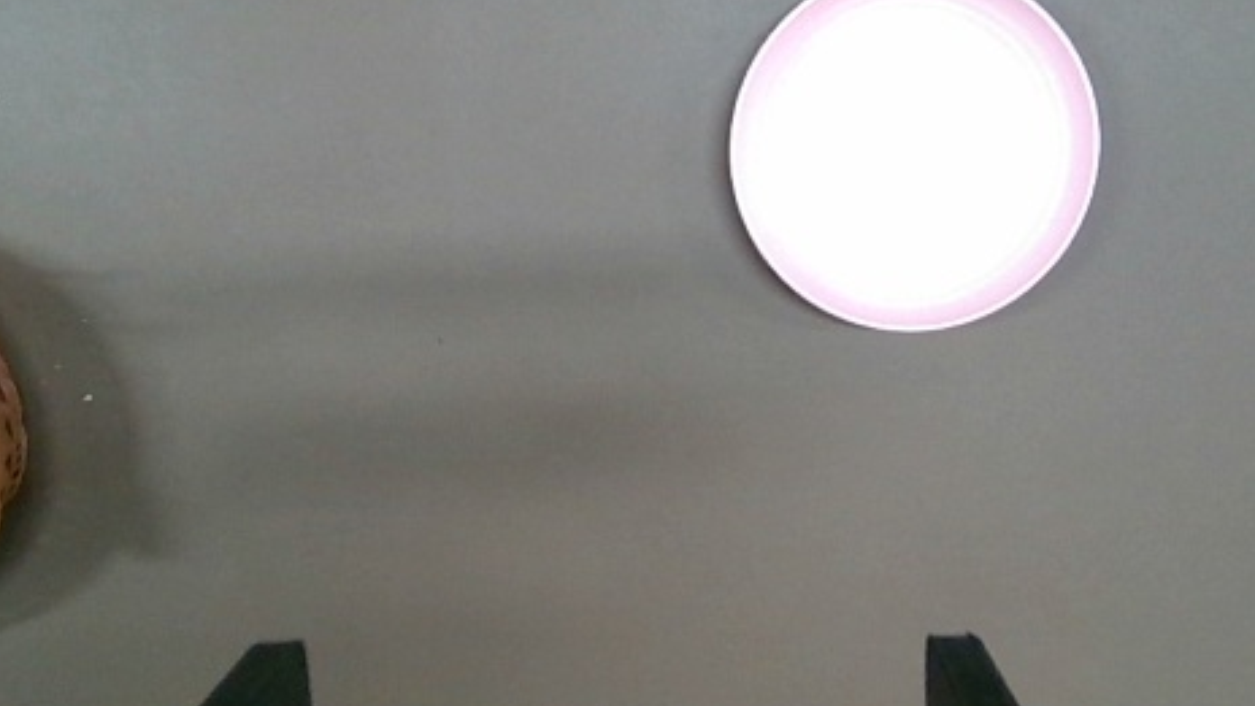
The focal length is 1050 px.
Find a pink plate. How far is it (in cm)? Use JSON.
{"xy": [912, 133], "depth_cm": 57.3}
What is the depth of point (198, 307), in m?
0.607
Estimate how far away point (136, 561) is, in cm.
63.0
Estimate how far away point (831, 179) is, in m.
0.578
